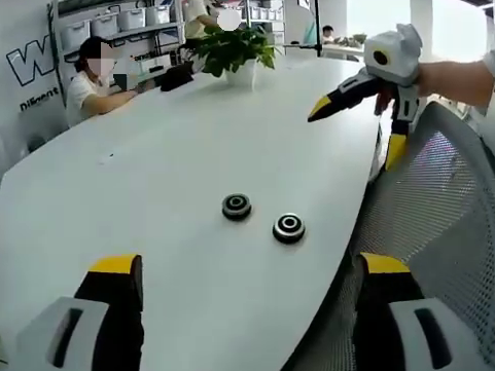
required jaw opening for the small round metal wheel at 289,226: 4.3cm
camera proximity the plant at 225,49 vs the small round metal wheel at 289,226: The small round metal wheel
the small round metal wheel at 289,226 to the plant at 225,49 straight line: 78.1cm
